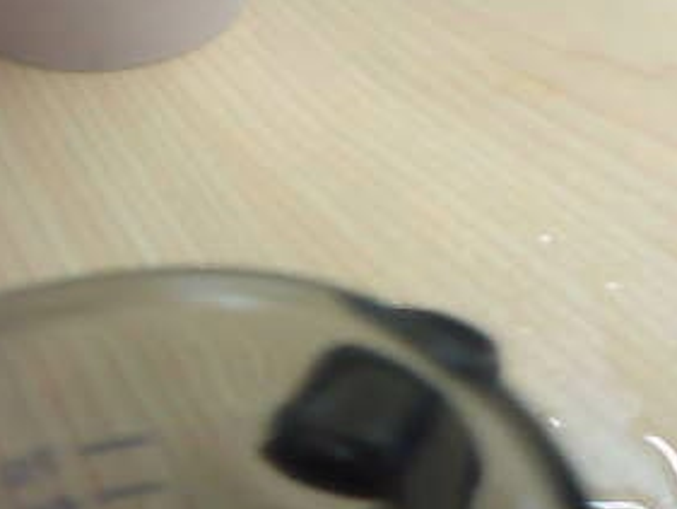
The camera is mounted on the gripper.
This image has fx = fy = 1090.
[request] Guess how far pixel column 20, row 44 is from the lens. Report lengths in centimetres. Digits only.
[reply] 20.0
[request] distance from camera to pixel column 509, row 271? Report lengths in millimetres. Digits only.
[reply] 164
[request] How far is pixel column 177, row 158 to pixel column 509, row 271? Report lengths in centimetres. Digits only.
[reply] 5.9
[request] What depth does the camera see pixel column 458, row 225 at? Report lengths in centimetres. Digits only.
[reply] 17.1
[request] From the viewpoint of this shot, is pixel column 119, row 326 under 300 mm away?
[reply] yes
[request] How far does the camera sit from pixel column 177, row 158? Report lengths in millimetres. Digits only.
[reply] 184
